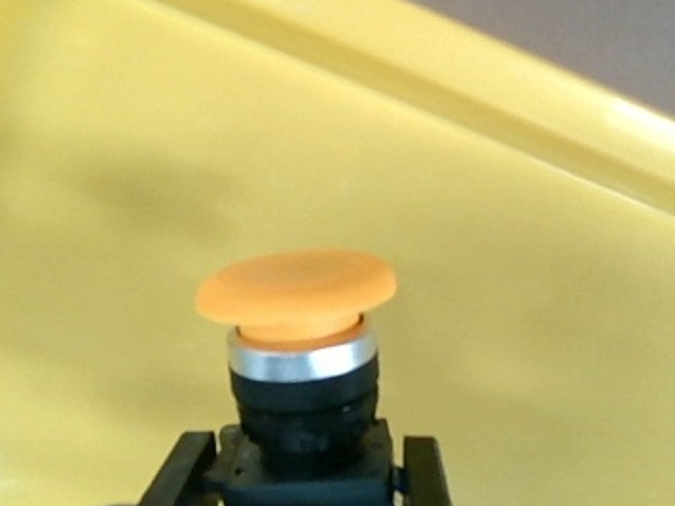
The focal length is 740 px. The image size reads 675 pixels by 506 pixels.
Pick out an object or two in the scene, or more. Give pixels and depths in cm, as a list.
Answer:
- yellow button (294,323): 13.5 cm
- tray (36,228): 20.6 cm

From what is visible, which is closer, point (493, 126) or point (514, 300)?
point (493, 126)

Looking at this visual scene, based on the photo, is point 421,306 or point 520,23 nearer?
point 520,23

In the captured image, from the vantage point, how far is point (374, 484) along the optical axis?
0.137 metres

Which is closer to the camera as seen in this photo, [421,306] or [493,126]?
[493,126]

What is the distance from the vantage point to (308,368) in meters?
0.135

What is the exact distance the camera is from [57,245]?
0.681ft

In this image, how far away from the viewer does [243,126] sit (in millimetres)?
198

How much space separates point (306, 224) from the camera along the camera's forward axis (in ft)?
0.681

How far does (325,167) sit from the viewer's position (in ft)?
0.663

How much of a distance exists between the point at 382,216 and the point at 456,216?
0.83 inches

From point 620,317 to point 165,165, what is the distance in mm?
141

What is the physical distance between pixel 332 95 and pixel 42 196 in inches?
3.31

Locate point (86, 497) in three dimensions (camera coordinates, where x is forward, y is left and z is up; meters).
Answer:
(0.236, 0.079, -0.077)

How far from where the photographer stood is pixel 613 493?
0.795 ft

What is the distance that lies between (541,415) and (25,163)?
16.9 cm

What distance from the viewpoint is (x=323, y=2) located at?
16.5cm

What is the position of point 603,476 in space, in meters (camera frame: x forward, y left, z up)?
(0.240, -0.087, -0.073)
